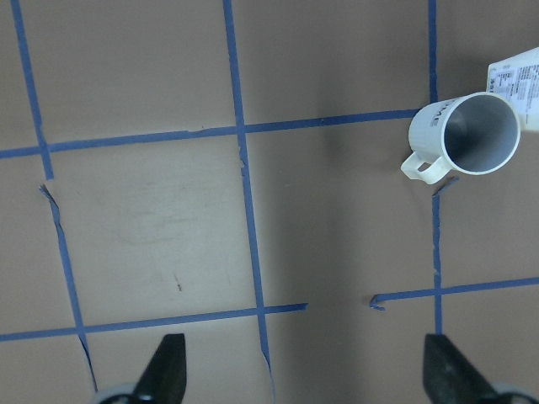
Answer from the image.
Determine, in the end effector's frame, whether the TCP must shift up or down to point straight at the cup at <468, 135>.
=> Up.
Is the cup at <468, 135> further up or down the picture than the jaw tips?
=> Up.
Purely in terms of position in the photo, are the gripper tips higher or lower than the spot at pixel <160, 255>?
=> Lower.
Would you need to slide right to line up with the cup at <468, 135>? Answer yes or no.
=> Yes.
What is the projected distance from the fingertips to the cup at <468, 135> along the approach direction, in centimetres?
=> 33.3 centimetres.
